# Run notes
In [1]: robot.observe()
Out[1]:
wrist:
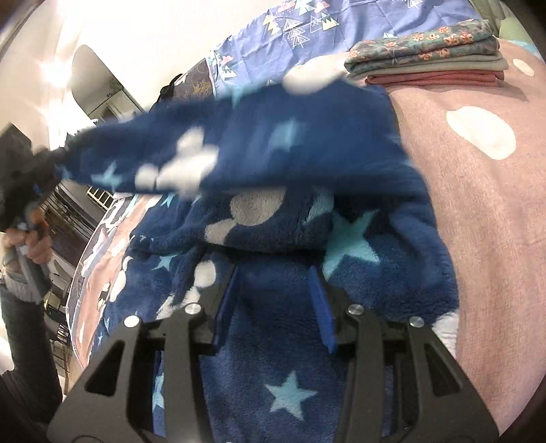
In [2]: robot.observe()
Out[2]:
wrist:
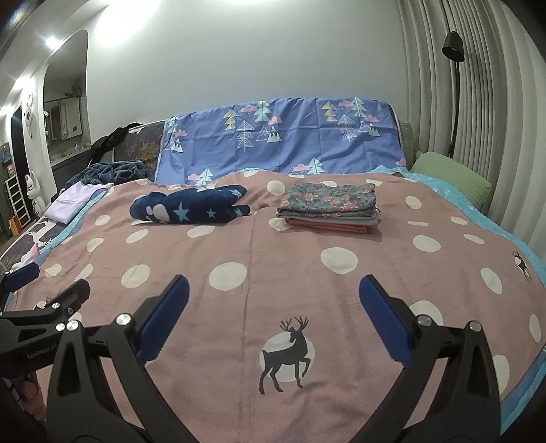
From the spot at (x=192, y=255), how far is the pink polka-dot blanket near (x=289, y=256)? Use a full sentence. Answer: The distance separating the spot at (x=192, y=255) and the pink polka-dot blanket near (x=289, y=256) is roughly 20.6 cm.
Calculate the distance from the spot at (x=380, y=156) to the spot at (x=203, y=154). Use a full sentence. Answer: The distance from the spot at (x=380, y=156) to the spot at (x=203, y=154) is 104.1 cm.
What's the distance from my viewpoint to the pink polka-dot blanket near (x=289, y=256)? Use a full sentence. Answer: Seen from the camera, the pink polka-dot blanket near (x=289, y=256) lies at a depth of 39.2 cm.
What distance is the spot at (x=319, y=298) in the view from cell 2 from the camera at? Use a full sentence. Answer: The camera sees the spot at (x=319, y=298) in the view from cell 2 at a depth of 29.6 cm.
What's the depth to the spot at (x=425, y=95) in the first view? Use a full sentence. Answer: The range from the camera to the spot at (x=425, y=95) in the first view is 14.8 cm.
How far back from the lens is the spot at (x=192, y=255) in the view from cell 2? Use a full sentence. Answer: The camera is separated from the spot at (x=192, y=255) in the view from cell 2 by 41.9 cm.
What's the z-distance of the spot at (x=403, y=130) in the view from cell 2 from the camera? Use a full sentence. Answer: The scene depth at the spot at (x=403, y=130) in the view from cell 2 is 111.8 cm.
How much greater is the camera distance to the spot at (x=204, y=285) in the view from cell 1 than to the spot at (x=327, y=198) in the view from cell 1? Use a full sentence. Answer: The front-to-back separation from the spot at (x=327, y=198) in the view from cell 1 back to the spot at (x=204, y=285) in the view from cell 1 is 3.4 cm.
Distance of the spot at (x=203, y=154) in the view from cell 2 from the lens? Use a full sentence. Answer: Measured from the camera, the spot at (x=203, y=154) in the view from cell 2 is 116.7 cm away.
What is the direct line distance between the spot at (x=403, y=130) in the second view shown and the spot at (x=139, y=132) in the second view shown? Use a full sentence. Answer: The estimated distance from the spot at (x=139, y=132) in the second view shown to the spot at (x=403, y=130) in the second view shown is 182.3 cm.
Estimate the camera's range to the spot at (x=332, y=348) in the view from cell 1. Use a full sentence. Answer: The z-distance from the camera to the spot at (x=332, y=348) in the view from cell 1 is 6.1 cm.
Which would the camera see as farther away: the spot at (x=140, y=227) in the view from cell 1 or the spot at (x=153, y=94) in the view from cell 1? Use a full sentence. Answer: Seen from the camera, of the spot at (x=140, y=227) in the view from cell 1 and the spot at (x=153, y=94) in the view from cell 1 the further one is the spot at (x=153, y=94) in the view from cell 1.
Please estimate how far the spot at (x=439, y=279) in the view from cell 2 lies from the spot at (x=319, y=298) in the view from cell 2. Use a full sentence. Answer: distance from the spot at (x=439, y=279) in the view from cell 2 to the spot at (x=319, y=298) in the view from cell 2 is roughly 22.0 cm
